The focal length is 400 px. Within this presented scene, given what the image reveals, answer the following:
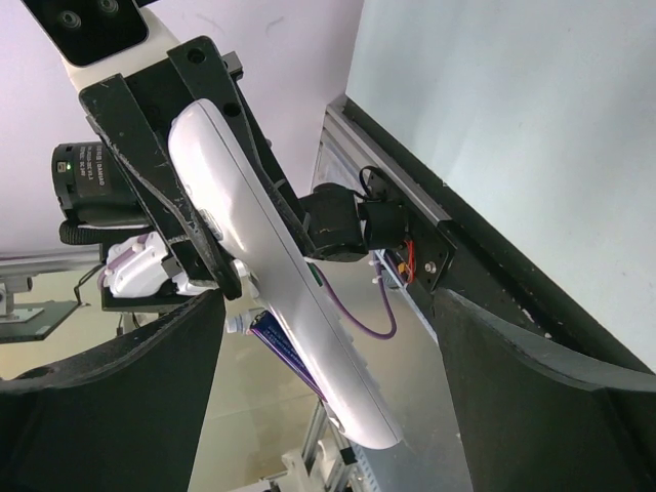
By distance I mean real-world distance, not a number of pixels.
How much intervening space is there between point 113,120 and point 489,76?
342 millimetres

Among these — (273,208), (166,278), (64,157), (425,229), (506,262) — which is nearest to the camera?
(273,208)

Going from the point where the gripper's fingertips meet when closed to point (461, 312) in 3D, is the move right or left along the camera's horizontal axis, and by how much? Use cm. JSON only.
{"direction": "right", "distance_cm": 3.9}

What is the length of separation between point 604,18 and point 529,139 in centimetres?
9.8

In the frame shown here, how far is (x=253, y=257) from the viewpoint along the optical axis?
13.0cm

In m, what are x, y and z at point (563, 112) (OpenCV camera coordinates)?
(0.185, -0.110, 0.319)

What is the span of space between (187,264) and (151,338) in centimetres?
11.2

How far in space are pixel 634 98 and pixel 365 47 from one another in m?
0.408

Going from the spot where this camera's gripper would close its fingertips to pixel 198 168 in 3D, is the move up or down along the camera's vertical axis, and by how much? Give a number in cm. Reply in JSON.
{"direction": "up", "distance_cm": 4.2}

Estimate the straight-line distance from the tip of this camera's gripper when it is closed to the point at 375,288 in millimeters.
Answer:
487

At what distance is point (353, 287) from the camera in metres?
0.703

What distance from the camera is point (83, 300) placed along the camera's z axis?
83.2 centimetres

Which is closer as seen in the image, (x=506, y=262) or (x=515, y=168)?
(x=515, y=168)

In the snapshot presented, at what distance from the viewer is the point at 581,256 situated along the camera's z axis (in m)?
0.317

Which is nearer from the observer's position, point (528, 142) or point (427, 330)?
point (528, 142)

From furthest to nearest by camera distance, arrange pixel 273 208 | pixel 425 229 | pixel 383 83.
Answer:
pixel 383 83 > pixel 425 229 > pixel 273 208

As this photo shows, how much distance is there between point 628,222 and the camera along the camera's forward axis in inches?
11.14

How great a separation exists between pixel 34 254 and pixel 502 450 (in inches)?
33.07

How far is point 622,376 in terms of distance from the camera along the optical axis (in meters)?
0.066

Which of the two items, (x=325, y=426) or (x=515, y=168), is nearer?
(x=515, y=168)

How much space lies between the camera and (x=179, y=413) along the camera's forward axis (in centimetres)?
10.4

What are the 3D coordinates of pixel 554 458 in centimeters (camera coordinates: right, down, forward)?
(3.9, 3.7, 7.0)

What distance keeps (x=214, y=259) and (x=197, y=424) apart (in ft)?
0.171

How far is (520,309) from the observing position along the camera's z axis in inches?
14.66

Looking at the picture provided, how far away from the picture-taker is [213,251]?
0.454 feet

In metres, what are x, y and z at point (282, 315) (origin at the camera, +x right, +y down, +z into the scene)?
(-0.017, 0.022, 0.135)

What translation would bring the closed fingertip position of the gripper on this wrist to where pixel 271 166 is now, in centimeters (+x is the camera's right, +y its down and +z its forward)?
(-3.0, -5.9, 5.7)
